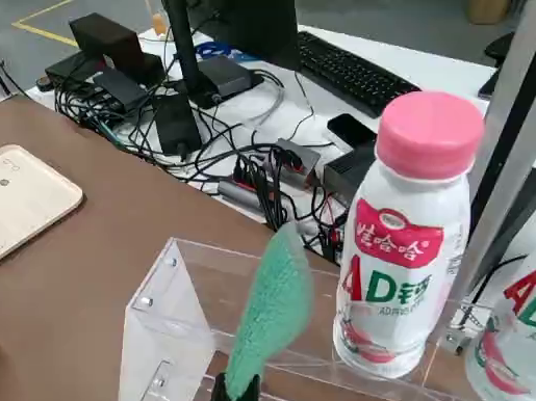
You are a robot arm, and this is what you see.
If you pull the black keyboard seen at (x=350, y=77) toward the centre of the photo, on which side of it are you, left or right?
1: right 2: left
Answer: 2
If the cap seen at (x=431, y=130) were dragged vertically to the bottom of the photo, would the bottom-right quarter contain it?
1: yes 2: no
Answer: 1
